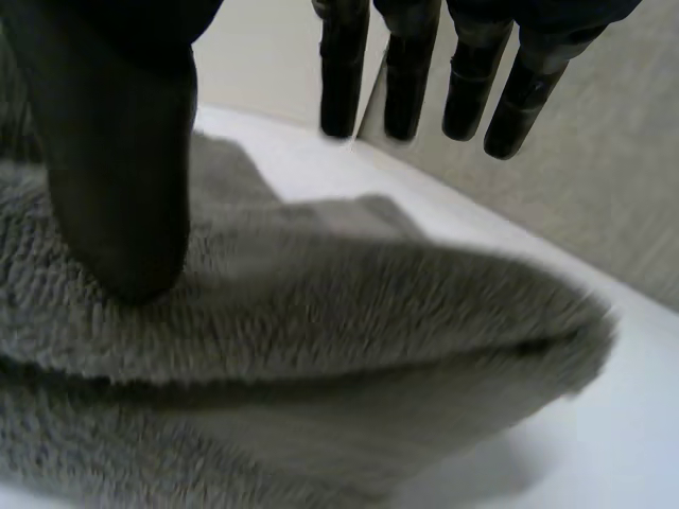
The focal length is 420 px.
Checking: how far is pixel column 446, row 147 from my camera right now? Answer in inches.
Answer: In camera coordinates, pixel column 446, row 147 has a depth of 27.8 in.
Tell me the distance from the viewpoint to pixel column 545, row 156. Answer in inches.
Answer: From where the picture was taken, pixel column 545, row 156 is about 22.5 in away.
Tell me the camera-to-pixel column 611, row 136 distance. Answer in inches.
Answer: From the viewpoint of this photo, pixel column 611, row 136 is 19.9 in away.
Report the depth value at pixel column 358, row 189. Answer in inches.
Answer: The range from the camera to pixel column 358, row 189 is 20.5 in.
